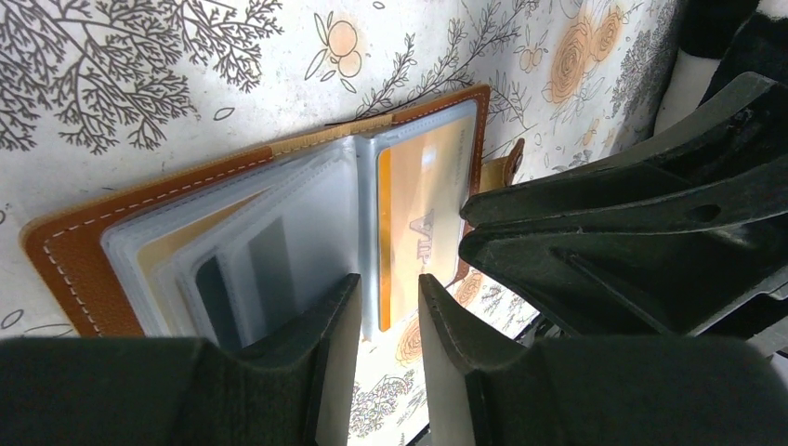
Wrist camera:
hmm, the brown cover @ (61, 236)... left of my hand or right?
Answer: Left, no doubt.
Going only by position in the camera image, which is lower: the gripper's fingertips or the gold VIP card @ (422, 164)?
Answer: In the camera image, the gripper's fingertips appear lower than the gold VIP card @ (422, 164).
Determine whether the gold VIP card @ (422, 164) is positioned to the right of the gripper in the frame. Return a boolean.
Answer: true
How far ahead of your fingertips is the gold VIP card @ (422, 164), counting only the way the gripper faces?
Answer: Looks like 3.2 centimetres.
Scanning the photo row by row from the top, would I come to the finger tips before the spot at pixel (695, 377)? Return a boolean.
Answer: True.
